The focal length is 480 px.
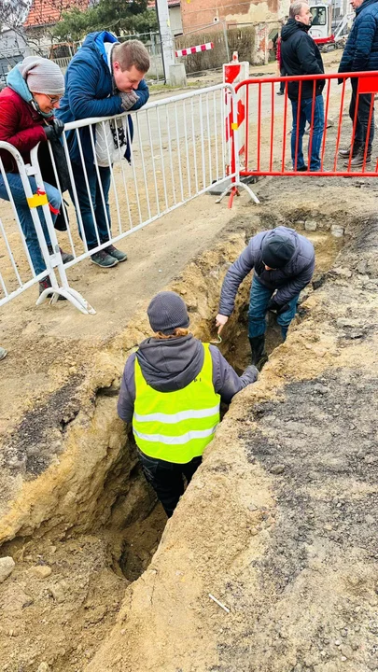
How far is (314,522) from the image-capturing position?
240 cm

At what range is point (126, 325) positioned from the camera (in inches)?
165

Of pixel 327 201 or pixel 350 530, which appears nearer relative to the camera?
pixel 350 530

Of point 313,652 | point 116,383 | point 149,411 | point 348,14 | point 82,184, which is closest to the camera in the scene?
point 313,652

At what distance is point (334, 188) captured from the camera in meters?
6.71

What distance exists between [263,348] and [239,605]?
3611 mm

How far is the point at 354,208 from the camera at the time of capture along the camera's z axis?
19.6 feet

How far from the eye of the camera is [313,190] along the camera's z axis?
6.70 metres

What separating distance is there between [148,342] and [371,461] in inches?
56.2

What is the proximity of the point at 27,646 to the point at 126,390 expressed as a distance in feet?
4.79

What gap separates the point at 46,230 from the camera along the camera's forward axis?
4281 mm

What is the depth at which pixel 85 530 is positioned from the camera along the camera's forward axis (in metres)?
3.41

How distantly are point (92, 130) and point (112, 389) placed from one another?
240 cm

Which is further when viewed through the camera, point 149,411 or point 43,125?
point 43,125

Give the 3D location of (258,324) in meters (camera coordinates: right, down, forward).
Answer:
(0.75, -0.13, 5.23)

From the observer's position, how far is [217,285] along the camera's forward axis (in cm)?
519

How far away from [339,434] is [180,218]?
167 inches

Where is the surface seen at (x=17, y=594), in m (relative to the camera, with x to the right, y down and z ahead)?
(-0.96, 1.44, 2.70)

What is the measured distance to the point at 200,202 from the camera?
690 centimetres

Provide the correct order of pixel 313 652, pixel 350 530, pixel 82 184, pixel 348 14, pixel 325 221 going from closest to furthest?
1. pixel 313 652
2. pixel 350 530
3. pixel 82 184
4. pixel 325 221
5. pixel 348 14

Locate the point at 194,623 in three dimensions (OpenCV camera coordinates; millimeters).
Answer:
(24, 1244, 2092)

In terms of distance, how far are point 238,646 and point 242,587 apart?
0.24 metres

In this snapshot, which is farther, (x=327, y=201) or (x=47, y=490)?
(x=327, y=201)
